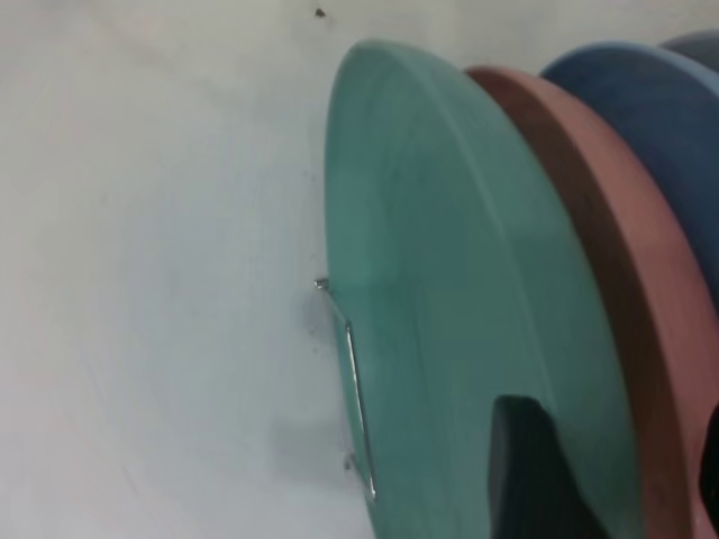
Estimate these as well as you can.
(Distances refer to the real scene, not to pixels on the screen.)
Between the spot at pixel column 253, row 311 and the spot at pixel column 111, row 200, what's the distance? Roughly is fine.
=> approx. 8 centimeters
depth of the spot at pixel column 253, row 311
Roughly is fine.
=> approx. 32 centimeters
Camera-to-spot at pixel column 103, row 176 range? Roughly is fine.
=> approx. 31 centimeters
